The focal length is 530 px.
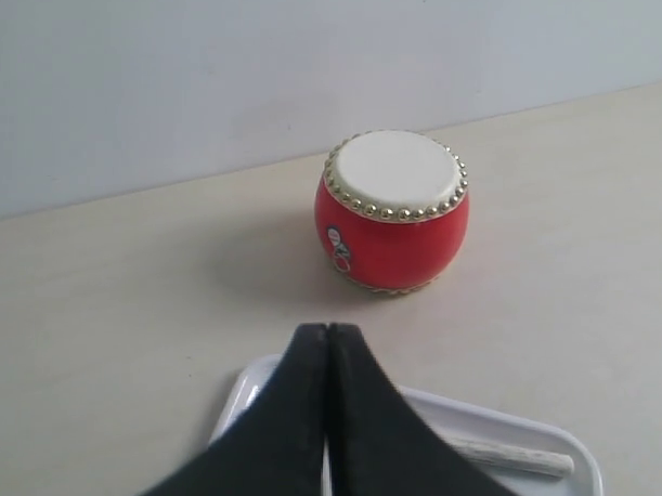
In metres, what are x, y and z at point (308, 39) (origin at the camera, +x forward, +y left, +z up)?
(0.531, 0.023, 0.211)

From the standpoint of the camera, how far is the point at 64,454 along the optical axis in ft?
1.27

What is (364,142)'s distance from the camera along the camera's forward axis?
0.47 meters

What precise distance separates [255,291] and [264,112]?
0.677ft

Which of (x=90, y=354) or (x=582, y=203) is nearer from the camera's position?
(x=90, y=354)

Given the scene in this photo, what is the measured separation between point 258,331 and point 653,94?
0.65 m

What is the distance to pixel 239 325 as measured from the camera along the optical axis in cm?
46.4

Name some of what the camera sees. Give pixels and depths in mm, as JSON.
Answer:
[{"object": "white tray", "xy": [581, 468], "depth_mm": 383}, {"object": "red drum", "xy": [393, 211], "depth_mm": 417}]

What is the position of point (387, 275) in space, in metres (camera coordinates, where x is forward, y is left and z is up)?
(0.454, -0.048, -0.023)

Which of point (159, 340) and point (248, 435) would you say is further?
point (159, 340)

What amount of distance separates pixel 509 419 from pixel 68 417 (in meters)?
0.33

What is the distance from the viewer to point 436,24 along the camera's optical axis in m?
0.57

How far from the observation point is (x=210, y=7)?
47.5 centimetres

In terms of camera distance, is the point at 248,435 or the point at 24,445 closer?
the point at 248,435

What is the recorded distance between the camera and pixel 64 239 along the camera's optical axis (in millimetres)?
533

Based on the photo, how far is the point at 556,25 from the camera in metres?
0.63

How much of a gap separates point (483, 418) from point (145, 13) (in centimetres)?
43.3

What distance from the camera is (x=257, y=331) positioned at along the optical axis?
0.46 meters
